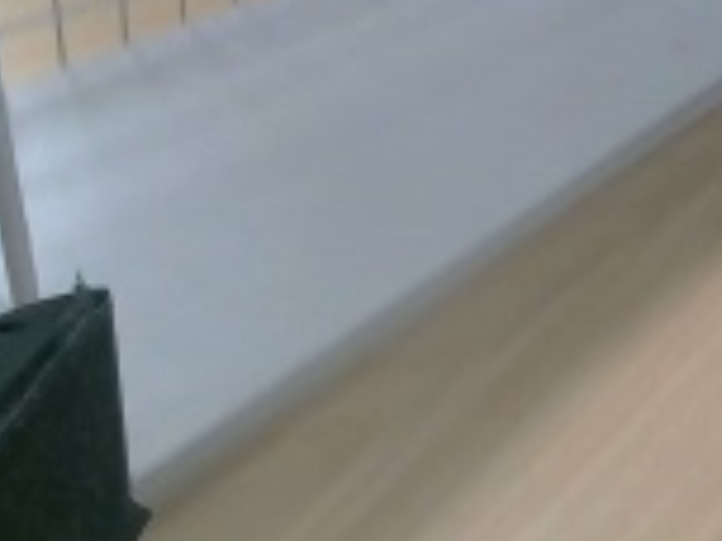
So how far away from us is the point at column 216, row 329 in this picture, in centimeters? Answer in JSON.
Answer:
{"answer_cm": 28.1}
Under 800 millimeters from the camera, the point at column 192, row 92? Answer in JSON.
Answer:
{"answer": true}
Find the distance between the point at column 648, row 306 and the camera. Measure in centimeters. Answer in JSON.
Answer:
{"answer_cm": 31.3}
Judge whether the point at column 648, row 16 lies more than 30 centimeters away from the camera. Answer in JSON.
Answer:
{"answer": true}
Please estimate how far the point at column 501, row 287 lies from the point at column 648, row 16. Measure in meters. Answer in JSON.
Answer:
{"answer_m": 0.187}
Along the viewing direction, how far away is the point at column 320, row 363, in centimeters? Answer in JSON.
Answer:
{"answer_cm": 27.6}
